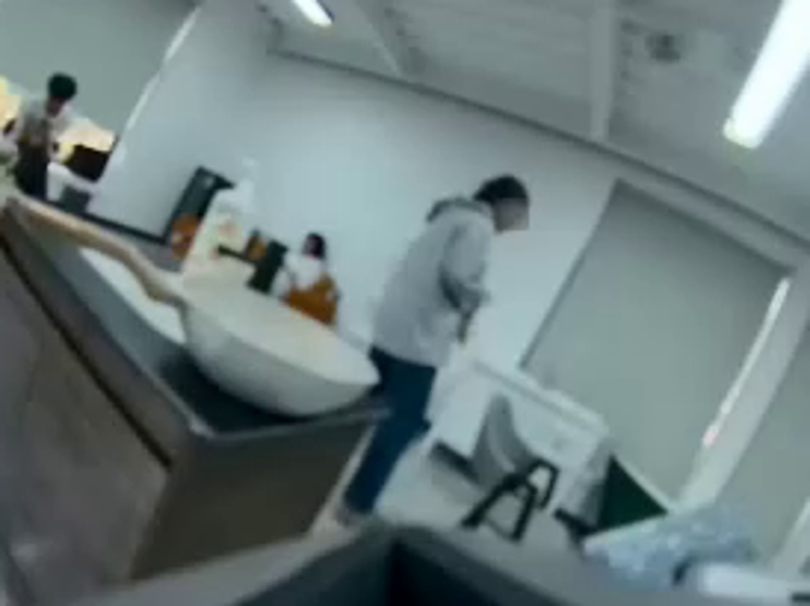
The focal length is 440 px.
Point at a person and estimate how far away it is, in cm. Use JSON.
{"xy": [427, 320], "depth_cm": 169.9}
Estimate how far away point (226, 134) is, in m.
4.50
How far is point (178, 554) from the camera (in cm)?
51.4
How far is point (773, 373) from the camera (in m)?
2.55
